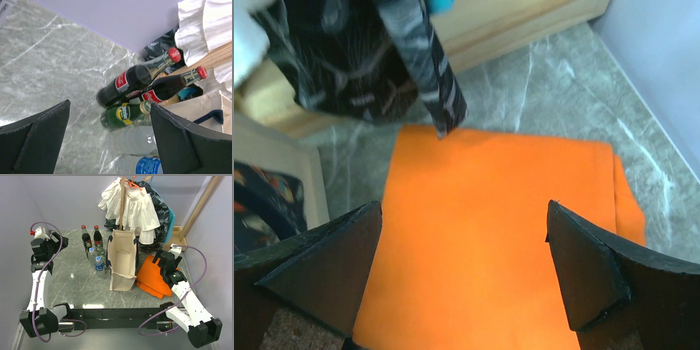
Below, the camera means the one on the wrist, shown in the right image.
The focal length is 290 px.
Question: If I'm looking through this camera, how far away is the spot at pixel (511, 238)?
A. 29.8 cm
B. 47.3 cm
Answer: A

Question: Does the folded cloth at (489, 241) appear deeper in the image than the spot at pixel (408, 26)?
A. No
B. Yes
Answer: B

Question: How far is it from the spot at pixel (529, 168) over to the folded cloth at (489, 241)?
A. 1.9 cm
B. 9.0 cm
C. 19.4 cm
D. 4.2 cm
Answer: B

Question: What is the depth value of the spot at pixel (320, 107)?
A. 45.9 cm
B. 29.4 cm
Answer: B

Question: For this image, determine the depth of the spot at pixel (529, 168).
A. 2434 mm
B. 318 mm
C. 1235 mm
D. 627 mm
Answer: B

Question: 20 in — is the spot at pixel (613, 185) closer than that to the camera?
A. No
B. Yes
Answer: B

